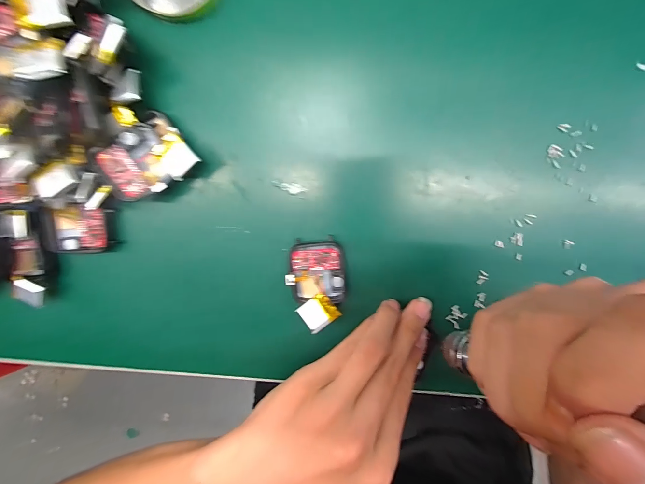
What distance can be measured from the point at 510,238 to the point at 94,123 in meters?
0.263

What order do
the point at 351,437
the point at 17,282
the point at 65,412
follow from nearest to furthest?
the point at 351,437 → the point at 17,282 → the point at 65,412

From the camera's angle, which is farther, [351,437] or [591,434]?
[351,437]

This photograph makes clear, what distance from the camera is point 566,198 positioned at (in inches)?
7.51

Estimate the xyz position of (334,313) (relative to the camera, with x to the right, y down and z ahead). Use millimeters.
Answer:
(8, 47, 197)

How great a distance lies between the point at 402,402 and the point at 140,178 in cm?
21.1

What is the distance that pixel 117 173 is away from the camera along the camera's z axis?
182mm

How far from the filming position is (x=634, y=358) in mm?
73

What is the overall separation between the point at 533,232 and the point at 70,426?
5.090ft

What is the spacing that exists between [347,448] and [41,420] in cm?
146.8

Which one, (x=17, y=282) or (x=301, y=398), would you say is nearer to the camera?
(x=301, y=398)

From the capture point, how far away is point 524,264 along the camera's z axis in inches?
7.84

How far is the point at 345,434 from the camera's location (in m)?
0.151

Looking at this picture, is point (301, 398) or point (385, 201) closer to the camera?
point (301, 398)

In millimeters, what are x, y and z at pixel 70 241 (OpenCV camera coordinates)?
(-176, 0, 207)

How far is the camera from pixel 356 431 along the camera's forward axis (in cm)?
15.2

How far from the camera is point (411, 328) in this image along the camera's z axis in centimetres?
18.9

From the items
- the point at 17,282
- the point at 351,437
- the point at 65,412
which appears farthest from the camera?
the point at 65,412

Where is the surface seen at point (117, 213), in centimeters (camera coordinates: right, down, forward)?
(-14.5, -2.0, 20.9)

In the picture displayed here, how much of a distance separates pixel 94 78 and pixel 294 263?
0.516 feet

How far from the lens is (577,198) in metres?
0.191

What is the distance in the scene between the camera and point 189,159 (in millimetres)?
180

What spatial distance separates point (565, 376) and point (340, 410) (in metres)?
0.109
